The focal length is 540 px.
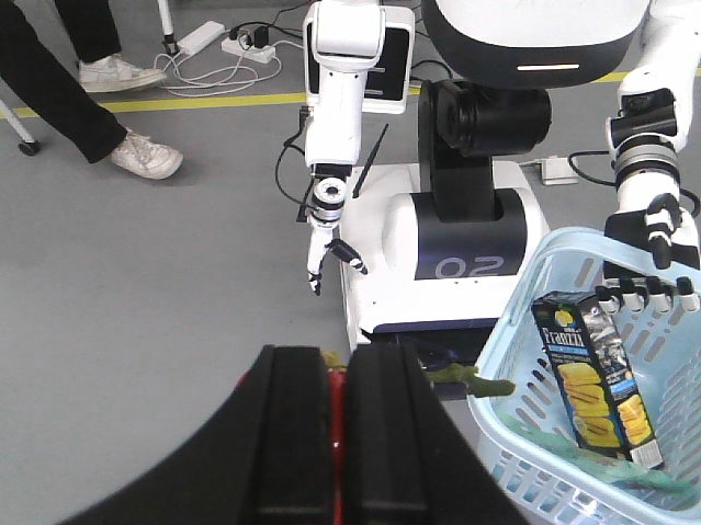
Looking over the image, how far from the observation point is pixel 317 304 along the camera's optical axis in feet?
4.662

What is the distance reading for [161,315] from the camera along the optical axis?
140.1 centimetres

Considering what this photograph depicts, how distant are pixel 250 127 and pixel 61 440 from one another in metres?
1.131

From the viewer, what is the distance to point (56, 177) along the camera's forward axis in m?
1.718

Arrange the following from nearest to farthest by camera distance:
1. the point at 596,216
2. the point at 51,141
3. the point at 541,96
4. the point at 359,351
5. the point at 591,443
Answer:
the point at 359,351, the point at 591,443, the point at 541,96, the point at 596,216, the point at 51,141

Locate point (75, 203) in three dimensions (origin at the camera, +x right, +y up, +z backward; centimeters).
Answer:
(-84.8, 18.3, -164.5)

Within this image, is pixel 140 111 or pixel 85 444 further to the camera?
pixel 140 111

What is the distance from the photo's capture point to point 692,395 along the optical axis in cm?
64.8

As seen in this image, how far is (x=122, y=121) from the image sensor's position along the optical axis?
1.899m

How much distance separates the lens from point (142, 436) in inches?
47.72

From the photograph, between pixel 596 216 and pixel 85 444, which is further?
pixel 596 216

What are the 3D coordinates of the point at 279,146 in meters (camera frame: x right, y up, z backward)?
(-0.243, 0.395, -1.815)

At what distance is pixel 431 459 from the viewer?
84mm

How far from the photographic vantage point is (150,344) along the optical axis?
135.1 centimetres

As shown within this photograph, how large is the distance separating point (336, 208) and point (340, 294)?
530mm

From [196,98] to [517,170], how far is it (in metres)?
1.250

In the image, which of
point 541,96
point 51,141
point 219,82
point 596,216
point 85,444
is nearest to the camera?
point 541,96

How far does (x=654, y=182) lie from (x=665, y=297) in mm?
129

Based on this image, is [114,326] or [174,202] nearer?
[114,326]

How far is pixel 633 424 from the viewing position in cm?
63.6

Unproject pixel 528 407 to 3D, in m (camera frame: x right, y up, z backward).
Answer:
(0.229, -0.187, -0.715)

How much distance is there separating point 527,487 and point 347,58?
1.838 feet

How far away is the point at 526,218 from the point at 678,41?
0.401 m
